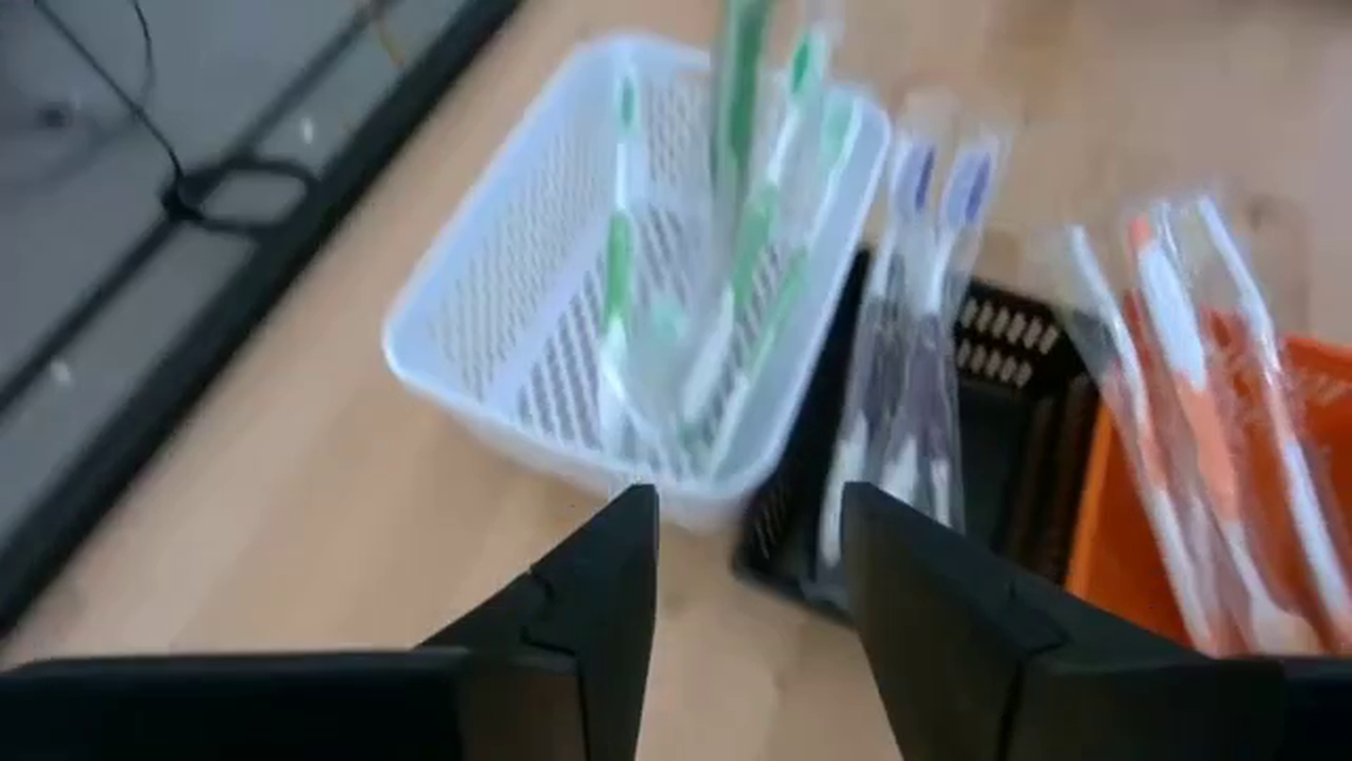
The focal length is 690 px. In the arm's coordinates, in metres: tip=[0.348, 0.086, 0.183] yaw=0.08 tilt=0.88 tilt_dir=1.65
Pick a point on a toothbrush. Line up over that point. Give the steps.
Toothbrush: at (1279, 630)
Where the gripper would land: (712, 673)
Gap right in the image: about 0.201 m
Gap up in the image: about 0.008 m
Image right, in the arm's axes = (cos(yaw), sin(yaw)) = (cos(0.08), sin(0.08)) = (0.997, 0.080)
Image up, in the arm's axes = (-sin(yaw), cos(yaw)) = (-0.080, 0.997)
Move = gap right * image right + gap up * image up = 0.201 * (0.997, 0.080) + 0.008 * (-0.080, 0.997) = (0.200, 0.024) m
Goal = tip + move = (0.348, 0.086) + (0.200, 0.024) = (0.548, 0.110) m
Length of the move = sqrt(0.200^2 + 0.024^2) = 0.201 m
Lined up before moving (within 0.02 m)? 0.201 >= 0.02, so no
